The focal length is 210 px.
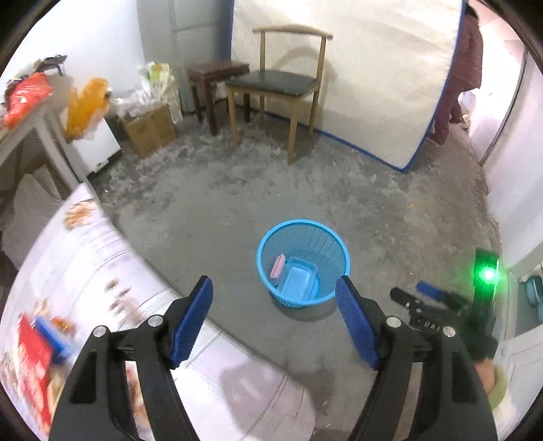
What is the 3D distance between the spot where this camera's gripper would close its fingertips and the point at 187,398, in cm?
17.8

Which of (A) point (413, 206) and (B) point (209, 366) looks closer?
(B) point (209, 366)

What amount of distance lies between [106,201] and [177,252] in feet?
2.18

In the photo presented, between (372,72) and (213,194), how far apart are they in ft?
3.63

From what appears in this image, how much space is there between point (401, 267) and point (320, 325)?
0.45 meters

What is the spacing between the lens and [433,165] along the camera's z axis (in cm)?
123.4

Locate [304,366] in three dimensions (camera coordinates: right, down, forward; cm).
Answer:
(10.8, 45.3, 57.5)

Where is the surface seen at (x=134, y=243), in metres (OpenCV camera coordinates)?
(-0.626, 0.066, 0.802)

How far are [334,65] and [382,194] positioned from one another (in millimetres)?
803

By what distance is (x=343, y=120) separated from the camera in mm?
1123

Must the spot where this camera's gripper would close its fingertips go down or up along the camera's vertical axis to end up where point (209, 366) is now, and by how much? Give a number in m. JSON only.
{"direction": "down", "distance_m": 0.118}

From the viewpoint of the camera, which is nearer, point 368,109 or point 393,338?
point 393,338

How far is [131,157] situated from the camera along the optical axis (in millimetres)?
1143

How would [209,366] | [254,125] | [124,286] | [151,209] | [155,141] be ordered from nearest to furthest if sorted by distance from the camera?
[209,366] → [124,286] → [151,209] → [155,141] → [254,125]

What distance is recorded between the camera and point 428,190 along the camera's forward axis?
3.477 feet

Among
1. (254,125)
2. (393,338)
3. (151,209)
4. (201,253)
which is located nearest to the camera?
(393,338)

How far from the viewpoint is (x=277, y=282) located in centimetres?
64.8

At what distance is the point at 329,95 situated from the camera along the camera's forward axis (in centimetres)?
105.2

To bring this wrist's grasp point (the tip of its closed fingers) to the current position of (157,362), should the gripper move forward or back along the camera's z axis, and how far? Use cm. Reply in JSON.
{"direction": "back", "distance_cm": 8.0}

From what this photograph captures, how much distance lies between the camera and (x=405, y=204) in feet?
3.21

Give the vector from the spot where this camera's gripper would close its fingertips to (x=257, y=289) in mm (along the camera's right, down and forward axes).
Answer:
(-50, 181, 594)

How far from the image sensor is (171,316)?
7.7cm

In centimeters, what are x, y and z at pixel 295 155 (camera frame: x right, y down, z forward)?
(13.5, -41.9, 114.2)

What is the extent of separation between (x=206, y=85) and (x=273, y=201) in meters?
0.79

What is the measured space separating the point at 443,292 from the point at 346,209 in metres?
0.74

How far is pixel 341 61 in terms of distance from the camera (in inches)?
33.73

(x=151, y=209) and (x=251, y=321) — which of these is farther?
(x=151, y=209)
